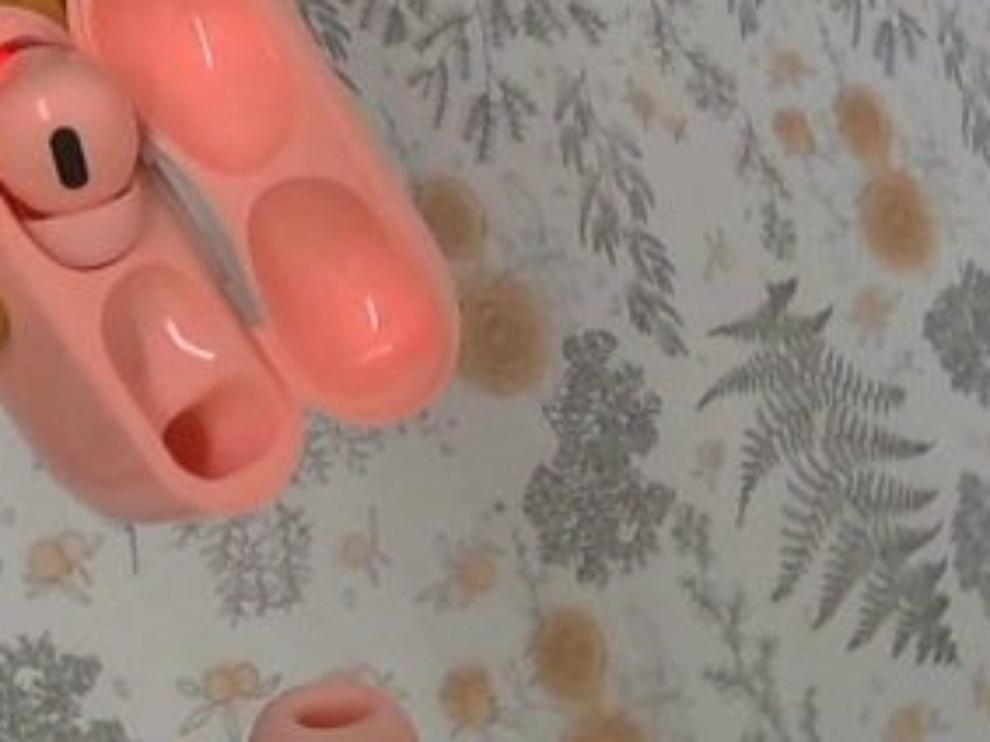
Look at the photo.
I'm wondering whether the pink case seen at (166,407) is less wide than 3 centimetres.
no
Need the farther of the flowery cloth seen at (795,523) and the pink case seen at (166,407) from the camera.
the flowery cloth
